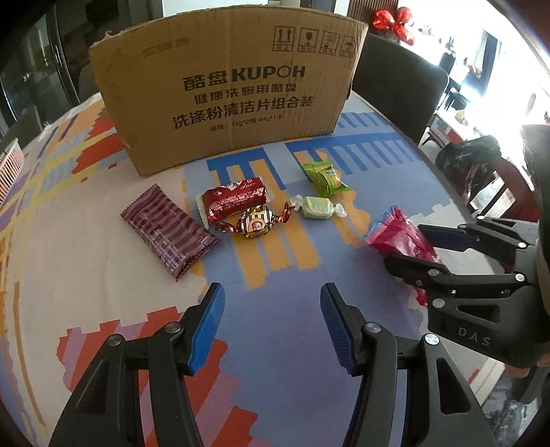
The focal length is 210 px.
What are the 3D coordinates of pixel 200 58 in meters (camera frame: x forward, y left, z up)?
(0.107, 0.052, 0.128)

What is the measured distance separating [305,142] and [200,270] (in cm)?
17.8

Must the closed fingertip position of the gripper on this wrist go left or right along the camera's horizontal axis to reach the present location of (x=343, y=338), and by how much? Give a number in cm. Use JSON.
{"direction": "right", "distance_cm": 3.0}

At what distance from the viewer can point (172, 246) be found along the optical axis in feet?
0.49

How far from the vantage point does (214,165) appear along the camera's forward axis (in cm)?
20.0

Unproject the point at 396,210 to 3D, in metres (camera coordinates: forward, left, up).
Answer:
(0.160, -0.108, 0.020)

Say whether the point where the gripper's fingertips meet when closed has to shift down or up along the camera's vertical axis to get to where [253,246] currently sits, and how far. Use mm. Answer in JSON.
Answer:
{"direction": "up", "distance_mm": 25}

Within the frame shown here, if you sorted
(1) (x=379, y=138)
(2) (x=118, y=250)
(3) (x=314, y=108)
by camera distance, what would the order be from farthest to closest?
1. (1) (x=379, y=138)
2. (3) (x=314, y=108)
3. (2) (x=118, y=250)

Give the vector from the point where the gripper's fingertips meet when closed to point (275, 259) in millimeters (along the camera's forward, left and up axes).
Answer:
(28, -2, 15)

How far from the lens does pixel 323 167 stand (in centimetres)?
19.5

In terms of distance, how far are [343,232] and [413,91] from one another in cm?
61.7

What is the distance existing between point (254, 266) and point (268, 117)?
142 millimetres

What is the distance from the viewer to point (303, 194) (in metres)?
0.19

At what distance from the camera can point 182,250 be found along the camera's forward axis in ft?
0.48

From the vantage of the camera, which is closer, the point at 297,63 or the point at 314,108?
the point at 297,63

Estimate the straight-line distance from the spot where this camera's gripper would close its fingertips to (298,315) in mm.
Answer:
31

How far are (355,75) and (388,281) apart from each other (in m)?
0.74

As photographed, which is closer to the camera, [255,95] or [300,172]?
[255,95]

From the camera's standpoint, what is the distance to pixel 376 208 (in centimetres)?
18.8

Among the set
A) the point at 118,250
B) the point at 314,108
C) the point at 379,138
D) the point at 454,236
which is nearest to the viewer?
the point at 454,236

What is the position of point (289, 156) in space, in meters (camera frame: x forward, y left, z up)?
(0.213, -0.019, 0.082)

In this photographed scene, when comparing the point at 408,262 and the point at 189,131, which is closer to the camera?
the point at 408,262

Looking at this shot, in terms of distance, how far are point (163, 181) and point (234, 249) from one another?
0.11m

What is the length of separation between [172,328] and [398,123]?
29.01 inches

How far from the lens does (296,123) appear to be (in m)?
0.20

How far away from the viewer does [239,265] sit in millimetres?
155

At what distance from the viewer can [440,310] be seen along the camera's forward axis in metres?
0.08
